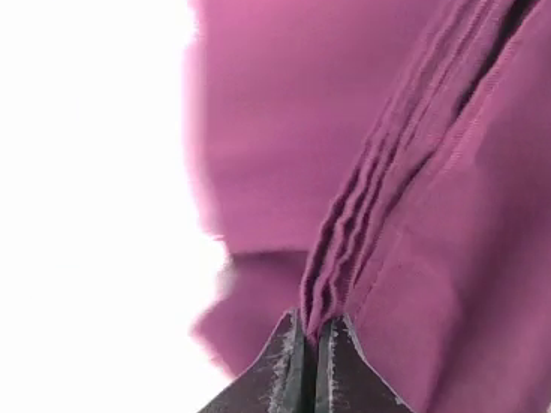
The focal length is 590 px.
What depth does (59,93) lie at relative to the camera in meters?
0.233

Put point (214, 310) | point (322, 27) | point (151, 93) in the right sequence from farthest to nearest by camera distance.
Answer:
1. point (214, 310)
2. point (151, 93)
3. point (322, 27)

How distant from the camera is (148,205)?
0.242 metres

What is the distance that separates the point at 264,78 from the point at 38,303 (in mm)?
136

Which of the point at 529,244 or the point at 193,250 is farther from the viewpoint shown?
the point at 193,250

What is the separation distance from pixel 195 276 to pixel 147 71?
8.4 centimetres

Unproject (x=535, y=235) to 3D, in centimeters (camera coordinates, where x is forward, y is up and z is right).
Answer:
(21.8, -1.1, 10.2)

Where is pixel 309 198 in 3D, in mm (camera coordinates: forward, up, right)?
(227, 3, 14)

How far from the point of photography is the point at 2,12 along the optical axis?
0.227 metres

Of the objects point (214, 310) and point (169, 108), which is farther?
point (214, 310)

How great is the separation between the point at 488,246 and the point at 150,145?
137 millimetres

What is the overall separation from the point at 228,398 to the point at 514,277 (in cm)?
16.6

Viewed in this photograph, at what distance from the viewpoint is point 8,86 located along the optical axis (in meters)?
0.234

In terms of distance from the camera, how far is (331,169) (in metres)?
0.222

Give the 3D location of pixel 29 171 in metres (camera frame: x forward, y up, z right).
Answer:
(0.243, 0.014, -0.096)

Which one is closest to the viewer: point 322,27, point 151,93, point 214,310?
point 322,27

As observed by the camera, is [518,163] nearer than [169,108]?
Yes

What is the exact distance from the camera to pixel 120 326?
25.9 centimetres

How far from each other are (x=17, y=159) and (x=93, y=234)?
0.133 ft

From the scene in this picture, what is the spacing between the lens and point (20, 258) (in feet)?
0.834

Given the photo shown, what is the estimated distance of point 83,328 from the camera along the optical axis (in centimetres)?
26.1

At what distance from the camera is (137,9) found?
0.222 m
